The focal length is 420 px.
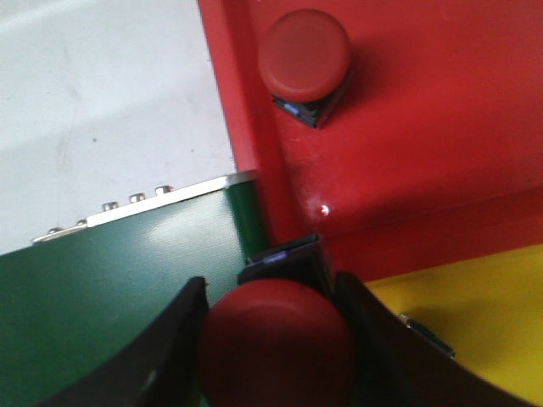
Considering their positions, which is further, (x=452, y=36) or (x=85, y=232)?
(x=452, y=36)

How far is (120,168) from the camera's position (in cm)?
27.1

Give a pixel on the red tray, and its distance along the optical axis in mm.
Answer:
(424,126), 237 mm

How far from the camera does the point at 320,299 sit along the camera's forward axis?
9.3 cm

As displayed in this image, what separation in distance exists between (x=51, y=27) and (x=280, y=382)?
283 mm

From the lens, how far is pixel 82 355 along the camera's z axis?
0.197 meters

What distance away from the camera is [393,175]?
0.239 metres

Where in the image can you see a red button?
(277, 348)

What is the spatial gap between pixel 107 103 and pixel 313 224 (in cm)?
15.4

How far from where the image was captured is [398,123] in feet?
0.784

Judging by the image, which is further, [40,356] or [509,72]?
[509,72]

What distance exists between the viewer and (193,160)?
0.865 ft

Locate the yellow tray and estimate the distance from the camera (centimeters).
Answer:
(484, 322), 23.3 centimeters

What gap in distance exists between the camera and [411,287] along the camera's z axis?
0.779 feet

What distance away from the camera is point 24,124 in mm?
282

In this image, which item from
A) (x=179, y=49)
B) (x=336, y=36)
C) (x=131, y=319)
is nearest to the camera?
(x=336, y=36)

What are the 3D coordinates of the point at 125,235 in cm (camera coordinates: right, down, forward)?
(-6.6, 1.9, 19.3)

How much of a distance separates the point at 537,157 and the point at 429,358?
7.76 inches

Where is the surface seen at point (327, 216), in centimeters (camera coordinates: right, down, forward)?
(3.4, 1.3, 24.4)

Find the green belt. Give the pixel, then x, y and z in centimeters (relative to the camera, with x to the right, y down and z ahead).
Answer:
[111,297], at (-7.3, 4.8, 19.5)

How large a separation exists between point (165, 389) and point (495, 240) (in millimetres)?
182
